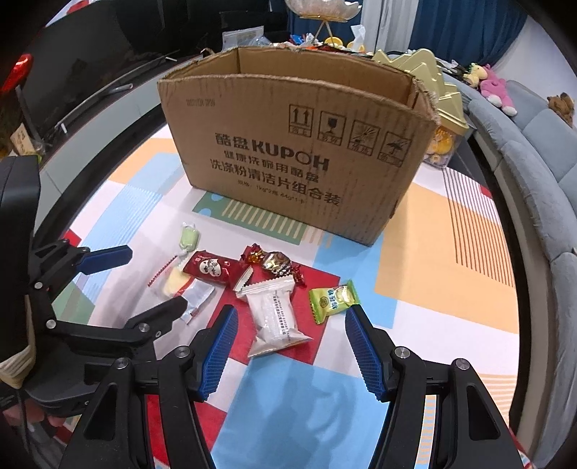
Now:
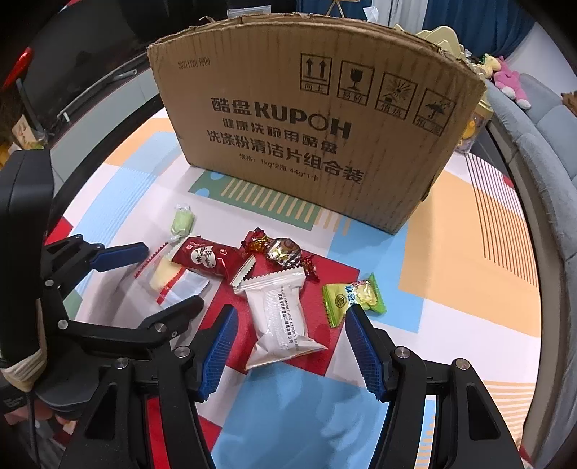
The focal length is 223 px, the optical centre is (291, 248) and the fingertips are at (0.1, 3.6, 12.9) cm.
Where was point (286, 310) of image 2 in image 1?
[279, 309]
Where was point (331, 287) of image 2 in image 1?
[316, 291]
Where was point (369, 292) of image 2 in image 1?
[347, 294]
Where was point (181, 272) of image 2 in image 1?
[191, 281]
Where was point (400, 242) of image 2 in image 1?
[376, 252]
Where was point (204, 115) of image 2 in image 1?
[208, 146]
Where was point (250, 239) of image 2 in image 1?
[249, 252]
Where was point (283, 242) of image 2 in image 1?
[276, 255]
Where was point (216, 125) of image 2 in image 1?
[218, 155]
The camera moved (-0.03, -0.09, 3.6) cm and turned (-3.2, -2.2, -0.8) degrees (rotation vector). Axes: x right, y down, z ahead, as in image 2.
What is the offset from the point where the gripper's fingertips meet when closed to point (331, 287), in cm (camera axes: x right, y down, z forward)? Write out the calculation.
In image 1: (316, 291)
Lens distortion: small
Without the rotation = (316, 291) rotated by (3.2, 2.2, 0.8) degrees = (324, 279)
Shift in y = 279 − 287 = -8 px, too small to triangulate
Estimated depth ≈ 15.6 cm
Right of the camera = (x − centre x) × depth ÷ focal length = (331 − 291) × 15.6 ÷ 223 = 2.8 cm
Down from the camera = (y − centre y) × depth ÷ focal length = (287 − 248) × 15.6 ÷ 223 = 2.7 cm
Offset = (right, down, depth) − fingertips = (2.8, 2.7, 15.6) − (0.1, 3.6, 12.9) = (2.7, -0.9, 2.7) cm
Between the fingers? no
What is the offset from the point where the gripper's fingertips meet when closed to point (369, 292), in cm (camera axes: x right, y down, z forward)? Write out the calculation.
In image 1: (347, 294)
Lens distortion: too large to triangulate
Estimated depth ≈ 14.7 cm
Right of the camera ≈ 5.4 cm
Down from the camera ≈ 3.1 cm
Offset = (right, down, depth) − fingertips = (5.4, 3.1, 14.7) − (0.1, 3.6, 12.9) = (5.3, -0.5, 1.8) cm
Between the fingers? no
